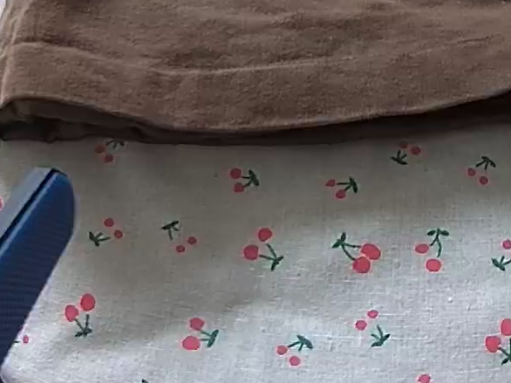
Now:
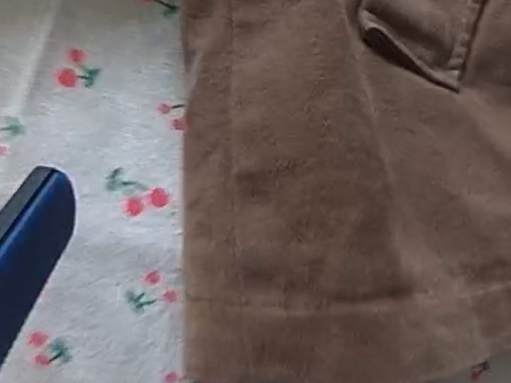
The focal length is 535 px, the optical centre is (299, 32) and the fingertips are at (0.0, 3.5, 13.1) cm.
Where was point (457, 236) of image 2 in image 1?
[159, 32]
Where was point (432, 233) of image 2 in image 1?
[132, 29]
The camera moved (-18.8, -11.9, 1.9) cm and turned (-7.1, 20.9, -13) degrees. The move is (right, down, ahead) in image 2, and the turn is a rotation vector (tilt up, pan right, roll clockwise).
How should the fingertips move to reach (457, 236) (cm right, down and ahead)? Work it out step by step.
Same point in image 1: (159, 32)
Lens distortion: large, but it mostly cancels out here
Corrected for the turn = (159, 32) rotated by (7.1, -20.9, 13) degrees = (-72, -105)
Shift in x = -72 - 457 = -529 px
Pixels from centre = -72 - 299 = -371 px
Depth = (focal length * move right - pixels from centre * move ahead) / shift = (535 * (-18.8) - (-371) * 1.9) / (-529) = (-10058 - (-704.9)) / (-529) = -9353.1 / (-529) = 17.7 cm
Right of the camera ≈ 5.7 cm
Down from the camera ≈ 7.4 cm
From the fingertips = (right, down, depth) - fingertips = (5.7, 7.4, 17.7) - (0.0, 3.5, 13.1) = (5.7, 3.9, 4.6) cm
Between the fingers? no
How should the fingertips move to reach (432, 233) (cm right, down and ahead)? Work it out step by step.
Same point in image 1: (132, 29)
Lens distortion: large, but it mostly cancels out here
Corrected for the turn = (132, 29) rotated by (7.1, -20.9, 13) degrees = (-110, -118)
Shift in x = -110 - 432 = -542 px
Pixels from centre = -110 - 299 = -409 px
Depth = (focal length * move right - pixels from centre * move ahead) / shift = (535 * (-18.8) - (-409) * 1.9) / (-542) = (-10058 - (-777.1)) / (-542) = -9280.9 / (-542) = 17.1 cm
Right of the camera ≈ 4.6 cm
Down from the camera ≈ 6.9 cm
From the fingertips = (right, down, depth) - fingertips = (4.6, 6.9, 17.1) - (0.0, 3.5, 13.1) = (4.6, 3.4, 4.0) cm
Between the fingers? no
